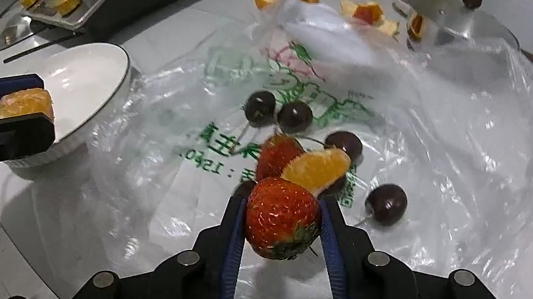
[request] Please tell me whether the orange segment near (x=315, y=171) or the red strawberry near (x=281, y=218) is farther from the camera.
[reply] the orange segment
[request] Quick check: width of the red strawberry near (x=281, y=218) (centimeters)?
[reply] 2.9 centimeters
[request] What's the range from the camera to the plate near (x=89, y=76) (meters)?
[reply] 0.282 meters
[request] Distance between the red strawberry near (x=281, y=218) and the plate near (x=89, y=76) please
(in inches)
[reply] 12.0 inches
